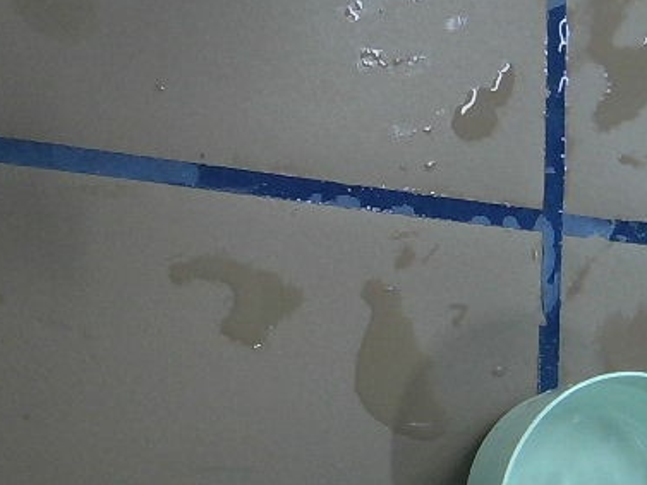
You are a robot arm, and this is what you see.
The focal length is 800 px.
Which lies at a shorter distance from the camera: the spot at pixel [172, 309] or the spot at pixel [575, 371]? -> The spot at pixel [172, 309]
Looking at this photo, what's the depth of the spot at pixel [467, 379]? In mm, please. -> 343mm
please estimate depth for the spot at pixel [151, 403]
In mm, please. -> 299mm
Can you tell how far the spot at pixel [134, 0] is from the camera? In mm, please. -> 311mm
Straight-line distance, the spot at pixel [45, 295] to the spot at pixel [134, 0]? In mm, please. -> 120mm
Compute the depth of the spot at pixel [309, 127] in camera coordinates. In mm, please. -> 330mm
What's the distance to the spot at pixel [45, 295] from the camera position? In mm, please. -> 290mm
